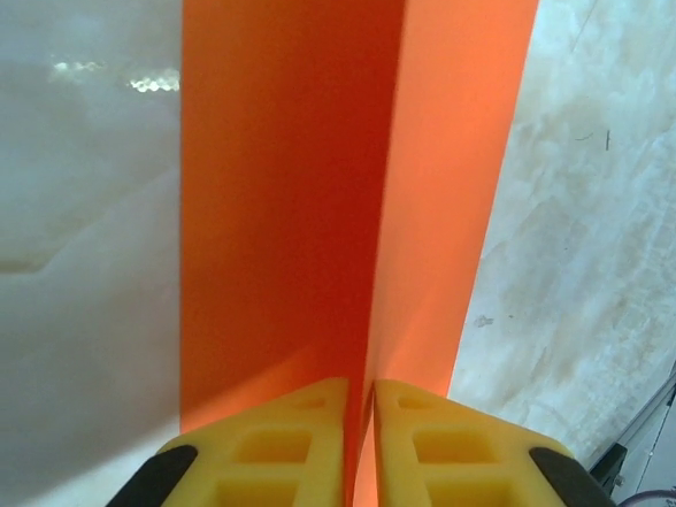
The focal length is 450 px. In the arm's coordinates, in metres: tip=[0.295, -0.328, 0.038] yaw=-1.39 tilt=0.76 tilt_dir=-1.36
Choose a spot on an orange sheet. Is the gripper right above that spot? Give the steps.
Orange sheet: at (351, 82)
Going straight down, the gripper lands at: (302, 350)
Error right in the picture ≈ 0.007 m
Error up in the picture ≈ 0.061 m
Picture right, in the arm's axes = (cos(yaw), sin(yaw)) = (cos(-1.39), sin(-1.39)) = (0.180, -0.984)
Picture up, in the arm's axes = (-sin(yaw), cos(yaw)) = (0.984, 0.180)
Move = error right × picture right + error up × picture up = 0.007 × (0.180, -0.984) + 0.061 × (0.984, 0.180) = (0.061, 0.004) m
Goal = tip + move = (0.295, -0.328) + (0.061, 0.004) = (0.356, -0.324) m
Distance to move = √(0.061² + 0.004²) = 0.061 m
Lined up (within 0.02 m)? 0.061 ≥ 0.02, so no
